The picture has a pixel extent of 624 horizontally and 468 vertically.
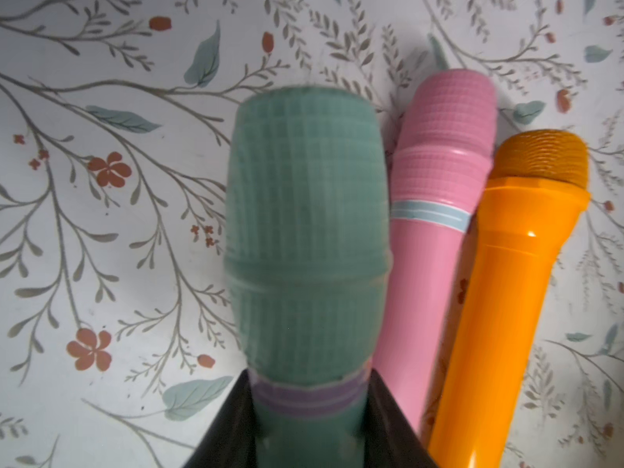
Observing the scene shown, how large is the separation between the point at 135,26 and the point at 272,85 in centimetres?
6.6

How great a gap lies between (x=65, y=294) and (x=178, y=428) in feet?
0.26

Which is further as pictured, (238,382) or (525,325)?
(525,325)

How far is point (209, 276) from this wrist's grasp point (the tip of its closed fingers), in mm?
67

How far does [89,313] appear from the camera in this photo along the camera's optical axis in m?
0.12

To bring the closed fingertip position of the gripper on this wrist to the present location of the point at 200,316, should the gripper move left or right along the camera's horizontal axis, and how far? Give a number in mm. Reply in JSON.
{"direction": "left", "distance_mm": 53}

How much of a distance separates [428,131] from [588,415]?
24.5 cm

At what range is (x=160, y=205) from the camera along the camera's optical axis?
123 millimetres

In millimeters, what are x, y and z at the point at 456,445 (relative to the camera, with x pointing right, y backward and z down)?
(77, -140, 105)

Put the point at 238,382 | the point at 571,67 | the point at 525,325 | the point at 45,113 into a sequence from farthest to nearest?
the point at 571,67
the point at 525,325
the point at 45,113
the point at 238,382

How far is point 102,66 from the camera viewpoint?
116 mm

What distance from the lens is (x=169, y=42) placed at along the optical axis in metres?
0.12

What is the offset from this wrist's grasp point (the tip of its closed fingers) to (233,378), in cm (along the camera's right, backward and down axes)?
(-3.8, -3.8, 1.8)

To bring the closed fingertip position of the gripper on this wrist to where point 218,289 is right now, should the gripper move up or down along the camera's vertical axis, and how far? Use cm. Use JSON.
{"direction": "up", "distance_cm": 2.4}

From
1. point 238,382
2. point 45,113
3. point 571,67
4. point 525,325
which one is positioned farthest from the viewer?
point 571,67

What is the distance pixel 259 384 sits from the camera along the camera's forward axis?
69 millimetres

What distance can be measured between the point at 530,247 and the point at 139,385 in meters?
0.20

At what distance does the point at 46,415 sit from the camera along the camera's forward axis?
0.366ft

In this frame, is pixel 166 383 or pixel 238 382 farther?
pixel 166 383

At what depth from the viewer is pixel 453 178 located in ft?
0.40

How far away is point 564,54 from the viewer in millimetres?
194

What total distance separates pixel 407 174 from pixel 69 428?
0.628 feet

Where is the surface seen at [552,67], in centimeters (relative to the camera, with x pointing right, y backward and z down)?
(17.2, -19.1, -11.2)

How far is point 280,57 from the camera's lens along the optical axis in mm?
138

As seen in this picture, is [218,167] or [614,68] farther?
[614,68]

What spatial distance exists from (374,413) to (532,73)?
23.4 cm

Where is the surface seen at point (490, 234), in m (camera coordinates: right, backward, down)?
(0.100, -0.149, 0.000)
